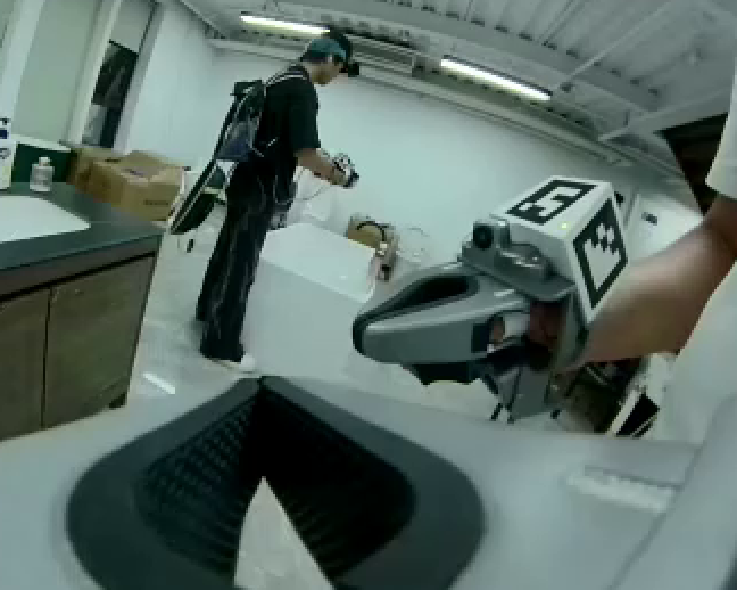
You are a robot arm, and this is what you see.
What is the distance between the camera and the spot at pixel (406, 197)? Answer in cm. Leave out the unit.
467.2

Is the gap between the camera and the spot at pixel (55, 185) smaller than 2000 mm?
yes

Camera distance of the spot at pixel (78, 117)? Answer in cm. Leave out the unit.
246.8

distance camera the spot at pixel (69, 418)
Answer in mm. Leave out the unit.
729

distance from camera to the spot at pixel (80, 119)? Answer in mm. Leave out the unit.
2507

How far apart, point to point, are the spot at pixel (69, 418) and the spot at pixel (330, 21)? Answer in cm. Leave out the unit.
459.2

